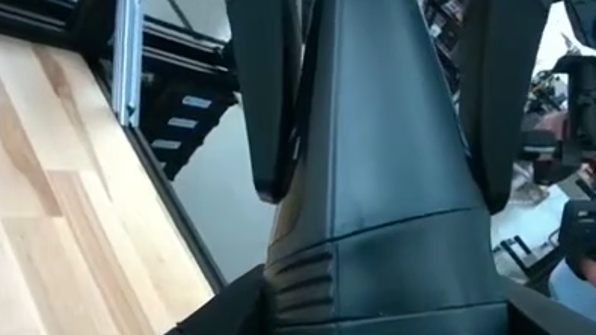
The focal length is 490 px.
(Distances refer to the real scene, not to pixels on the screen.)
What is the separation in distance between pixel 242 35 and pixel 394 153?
36 mm

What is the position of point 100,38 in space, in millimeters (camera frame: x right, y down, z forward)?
(-213, -139, 555)

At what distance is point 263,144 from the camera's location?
0.092 m

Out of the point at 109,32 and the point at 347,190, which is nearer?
the point at 347,190

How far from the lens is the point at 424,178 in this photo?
0.078m

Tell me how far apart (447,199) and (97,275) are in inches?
13.32

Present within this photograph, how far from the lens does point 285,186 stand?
93 millimetres

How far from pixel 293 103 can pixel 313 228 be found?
26 millimetres

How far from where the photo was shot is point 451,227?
0.076m

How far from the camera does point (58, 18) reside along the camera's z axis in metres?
0.540

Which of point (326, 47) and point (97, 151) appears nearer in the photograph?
point (326, 47)

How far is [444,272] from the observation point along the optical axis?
75 mm

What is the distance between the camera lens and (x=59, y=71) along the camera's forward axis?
0.508 metres

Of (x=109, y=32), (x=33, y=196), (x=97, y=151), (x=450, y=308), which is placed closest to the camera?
(x=450, y=308)

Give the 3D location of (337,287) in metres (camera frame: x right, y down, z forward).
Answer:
(0.006, 0.019, 0.076)

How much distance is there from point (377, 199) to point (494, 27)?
37 mm

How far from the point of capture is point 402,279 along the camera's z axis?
7.5 cm

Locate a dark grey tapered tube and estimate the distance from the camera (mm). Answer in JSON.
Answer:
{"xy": [380, 153], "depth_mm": 79}
